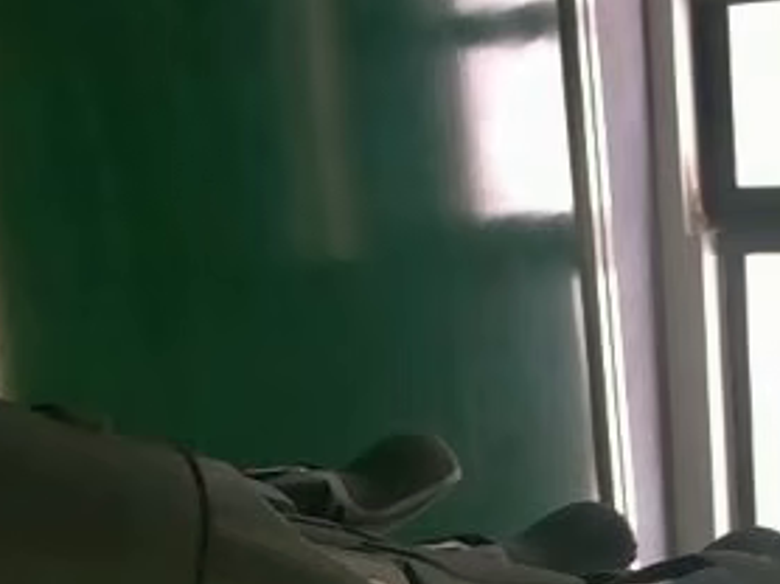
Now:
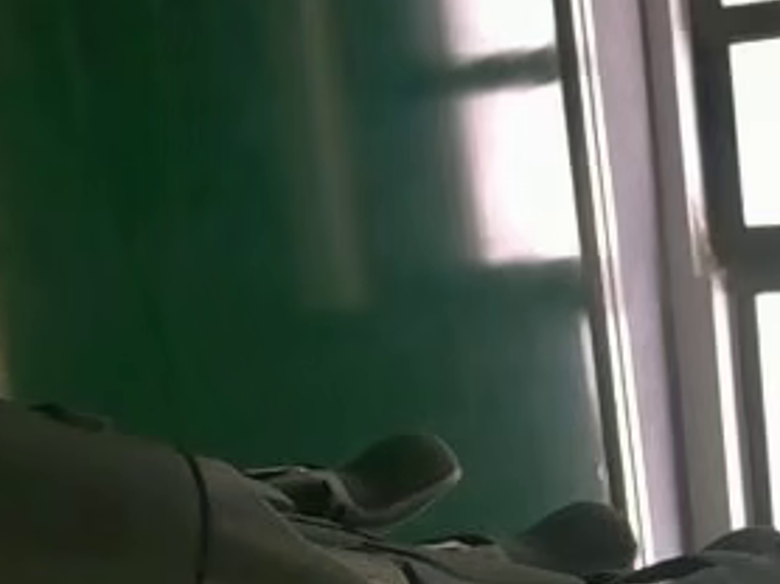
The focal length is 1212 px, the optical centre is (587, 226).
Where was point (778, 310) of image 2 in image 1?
[767, 272]
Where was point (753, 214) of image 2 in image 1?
[746, 176]
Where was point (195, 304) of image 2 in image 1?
[189, 245]
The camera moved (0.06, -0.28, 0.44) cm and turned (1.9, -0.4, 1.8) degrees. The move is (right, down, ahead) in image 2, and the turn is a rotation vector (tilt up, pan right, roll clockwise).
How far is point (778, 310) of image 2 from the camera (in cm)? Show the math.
In image 1: (767, 272)
Lens distortion: small
Without the rotation = (767, 272) rotated by (-1.9, 0.4, -1.8) degrees = (778, 307)
Shift in y = 307 - 310 = -3 px, too small to triangulate
Depth ≈ 275.1 cm
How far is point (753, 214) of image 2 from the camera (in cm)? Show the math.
In image 1: (746, 176)
Lens distortion: small
Without the rotation = (746, 176) rotated by (-1.9, 0.4, -1.8) degrees = (753, 211)
Shift in y = 211 - 214 = -3 px, too small to triangulate
Depth ≈ 275.4 cm
